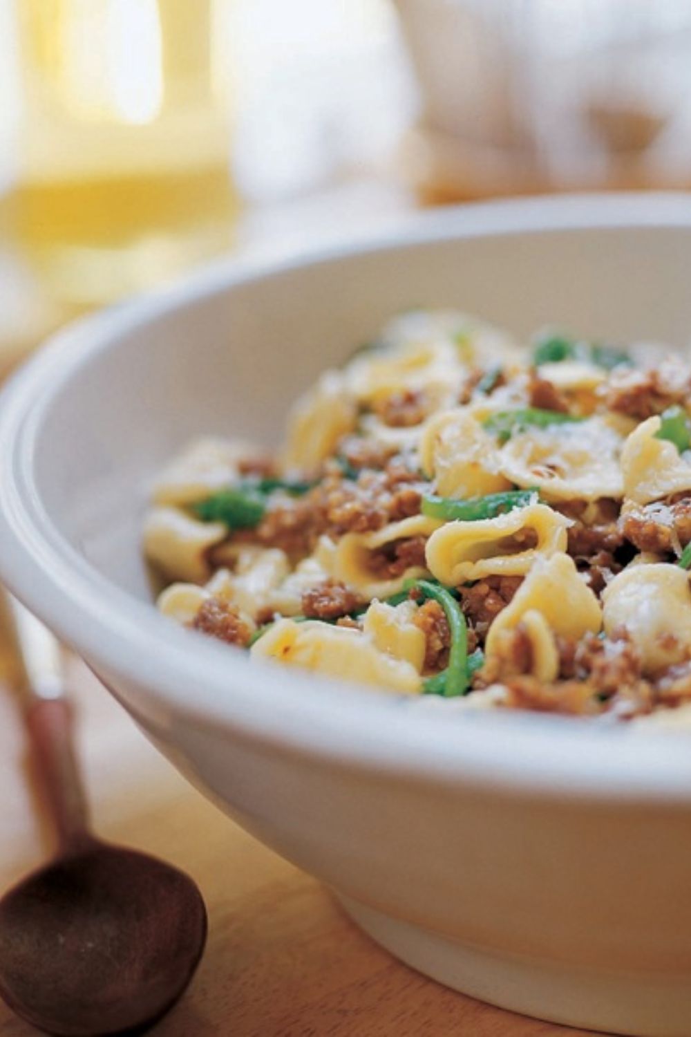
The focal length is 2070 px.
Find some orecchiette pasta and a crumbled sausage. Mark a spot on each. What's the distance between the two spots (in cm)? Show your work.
Orecchiette pasta: pixel (336, 655), depth ≈ 35.9 cm
Crumbled sausage: pixel (434, 634), depth ≈ 37.5 cm
Gap across the image ≈ 1.8 cm
Depth gap = 37.5 − 35.9 = 1.6 cm
Total distance = √(gap across the image² + depth gap²) = √(1.8² + 1.6²) = 2.4 cm
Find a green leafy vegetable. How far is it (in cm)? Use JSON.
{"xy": [246, 501], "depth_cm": 45.4}
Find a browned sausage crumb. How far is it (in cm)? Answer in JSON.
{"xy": [551, 696], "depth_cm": 33.3}
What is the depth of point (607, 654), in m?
0.35
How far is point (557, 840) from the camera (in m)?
0.30
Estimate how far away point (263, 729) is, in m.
0.30
